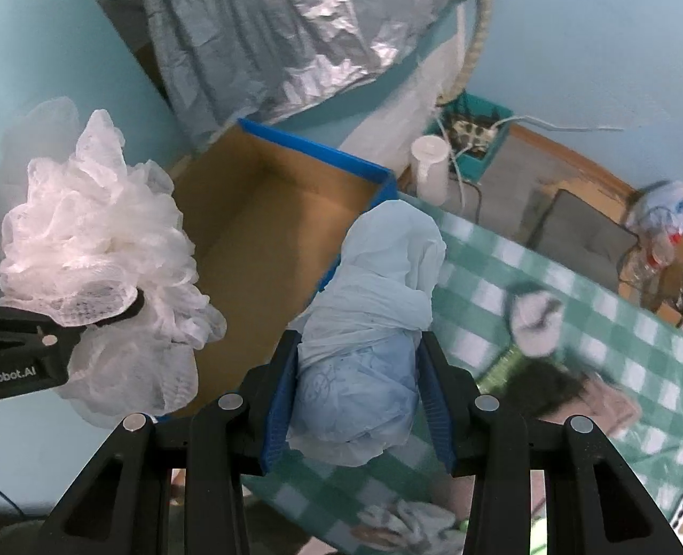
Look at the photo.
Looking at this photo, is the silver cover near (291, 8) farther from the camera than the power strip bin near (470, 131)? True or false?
false
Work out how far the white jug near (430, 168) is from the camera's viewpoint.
about 95.0 cm
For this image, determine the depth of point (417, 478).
about 27.6 cm
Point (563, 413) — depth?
about 22.1 cm
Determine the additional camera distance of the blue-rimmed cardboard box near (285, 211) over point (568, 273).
about 11.3 cm
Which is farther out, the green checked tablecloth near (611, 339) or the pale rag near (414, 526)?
the green checked tablecloth
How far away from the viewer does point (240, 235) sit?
about 42.6 cm
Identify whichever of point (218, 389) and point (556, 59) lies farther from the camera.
point (556, 59)
